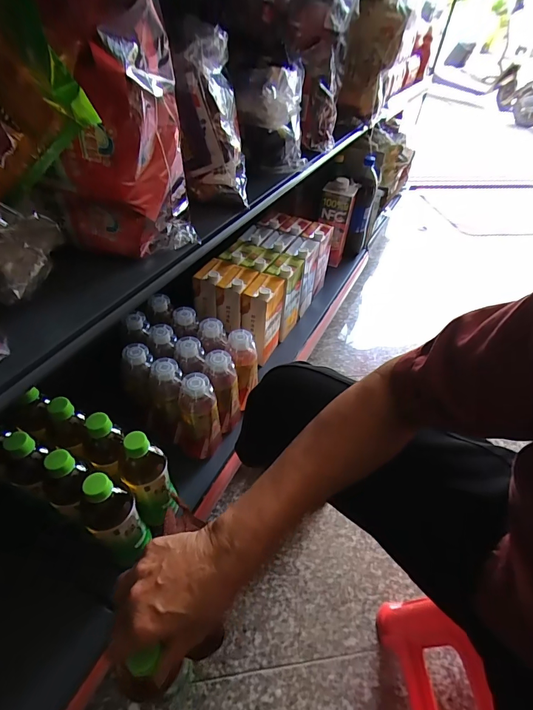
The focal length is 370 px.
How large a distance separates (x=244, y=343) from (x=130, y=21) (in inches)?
18.44

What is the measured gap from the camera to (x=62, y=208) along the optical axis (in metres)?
0.390

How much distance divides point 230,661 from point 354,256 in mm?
1190

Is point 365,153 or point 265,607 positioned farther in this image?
point 365,153

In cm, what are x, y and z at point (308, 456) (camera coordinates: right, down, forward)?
(3.8, 9.4, 33.8)

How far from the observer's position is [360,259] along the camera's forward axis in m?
1.326

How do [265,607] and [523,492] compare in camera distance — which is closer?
[523,492]

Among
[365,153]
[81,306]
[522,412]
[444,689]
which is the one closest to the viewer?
[522,412]

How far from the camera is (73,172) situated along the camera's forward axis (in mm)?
356

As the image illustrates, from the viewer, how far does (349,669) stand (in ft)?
2.044

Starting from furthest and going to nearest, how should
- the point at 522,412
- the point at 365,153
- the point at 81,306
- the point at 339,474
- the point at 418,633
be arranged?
the point at 365,153, the point at 418,633, the point at 81,306, the point at 339,474, the point at 522,412

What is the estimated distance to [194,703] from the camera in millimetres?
584

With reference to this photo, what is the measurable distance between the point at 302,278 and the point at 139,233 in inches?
23.04

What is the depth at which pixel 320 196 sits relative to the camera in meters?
1.133

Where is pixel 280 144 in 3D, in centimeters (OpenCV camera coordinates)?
(2.4, -36.8, 63.9)

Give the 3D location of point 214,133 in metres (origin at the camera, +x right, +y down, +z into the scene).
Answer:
(-0.073, -0.313, 0.517)

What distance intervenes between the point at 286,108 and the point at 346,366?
0.731 metres

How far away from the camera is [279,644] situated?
64.0 centimetres

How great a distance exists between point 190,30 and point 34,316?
51.2 cm

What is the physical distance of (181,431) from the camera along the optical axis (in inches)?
27.63

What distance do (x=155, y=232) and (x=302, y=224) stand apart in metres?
0.683

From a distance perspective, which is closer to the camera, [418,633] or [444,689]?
[418,633]

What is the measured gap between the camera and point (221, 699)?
1.917 feet
